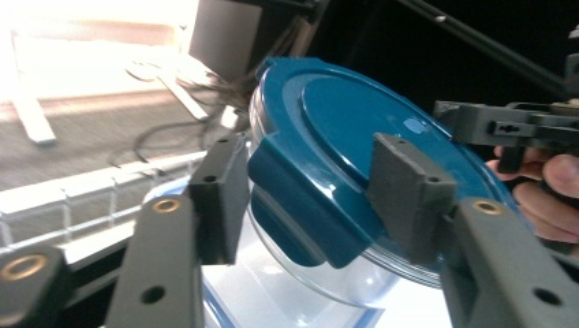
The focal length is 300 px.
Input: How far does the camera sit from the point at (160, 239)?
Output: ~63 mm.
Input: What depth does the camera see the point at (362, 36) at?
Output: ~1149 mm.
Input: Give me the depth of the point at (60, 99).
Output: ~1395 mm.
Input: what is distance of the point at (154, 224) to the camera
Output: ~67 mm.
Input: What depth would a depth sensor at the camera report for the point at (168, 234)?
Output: ~65 mm.
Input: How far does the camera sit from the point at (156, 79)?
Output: ~1780 mm.
